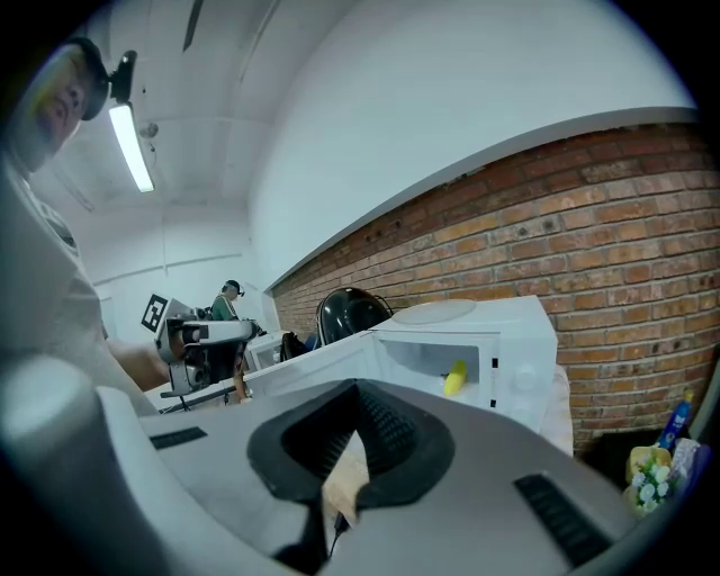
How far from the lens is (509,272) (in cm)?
43.4

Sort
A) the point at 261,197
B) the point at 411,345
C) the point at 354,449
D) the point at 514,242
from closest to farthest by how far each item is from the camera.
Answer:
the point at 354,449 < the point at 514,242 < the point at 411,345 < the point at 261,197

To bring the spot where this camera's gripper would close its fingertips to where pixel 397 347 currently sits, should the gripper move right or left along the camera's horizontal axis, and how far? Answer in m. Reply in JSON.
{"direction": "right", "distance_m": 0.136}

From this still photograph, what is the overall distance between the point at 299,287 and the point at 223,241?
1.811m

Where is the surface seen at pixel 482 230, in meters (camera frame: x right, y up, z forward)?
(0.397, 0.200, 0.471)

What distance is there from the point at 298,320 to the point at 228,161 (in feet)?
7.193

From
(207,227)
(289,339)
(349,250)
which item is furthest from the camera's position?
(207,227)

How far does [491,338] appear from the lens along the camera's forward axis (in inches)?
10.41

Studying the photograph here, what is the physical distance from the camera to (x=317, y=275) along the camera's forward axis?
1304mm

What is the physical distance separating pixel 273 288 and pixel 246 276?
0.500m

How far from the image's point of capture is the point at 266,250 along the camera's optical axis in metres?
1.870

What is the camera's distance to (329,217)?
836 mm

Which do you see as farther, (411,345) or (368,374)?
(411,345)

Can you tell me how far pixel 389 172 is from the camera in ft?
1.732

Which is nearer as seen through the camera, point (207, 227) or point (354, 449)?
point (354, 449)

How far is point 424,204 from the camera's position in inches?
23.36

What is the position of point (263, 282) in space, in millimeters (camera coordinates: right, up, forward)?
(-1389, 120, 2262)

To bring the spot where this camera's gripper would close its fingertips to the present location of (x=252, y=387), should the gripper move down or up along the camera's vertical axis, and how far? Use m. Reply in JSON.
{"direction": "down", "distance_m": 0.156}

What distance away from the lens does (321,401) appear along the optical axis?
8.0 centimetres

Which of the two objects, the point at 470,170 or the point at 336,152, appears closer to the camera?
the point at 470,170

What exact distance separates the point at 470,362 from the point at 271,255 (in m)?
1.930

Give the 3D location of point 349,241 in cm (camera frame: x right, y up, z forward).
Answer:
(-6.4, 28.7, 95.6)

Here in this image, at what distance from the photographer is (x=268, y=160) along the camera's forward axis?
55.38 inches

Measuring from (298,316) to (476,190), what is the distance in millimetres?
1852

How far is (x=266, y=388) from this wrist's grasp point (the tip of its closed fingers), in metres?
0.339

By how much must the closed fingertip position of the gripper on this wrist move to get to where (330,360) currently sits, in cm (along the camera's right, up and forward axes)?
(-7.1, -12.7, 31.3)

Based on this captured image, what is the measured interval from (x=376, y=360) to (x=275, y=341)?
68.25 inches
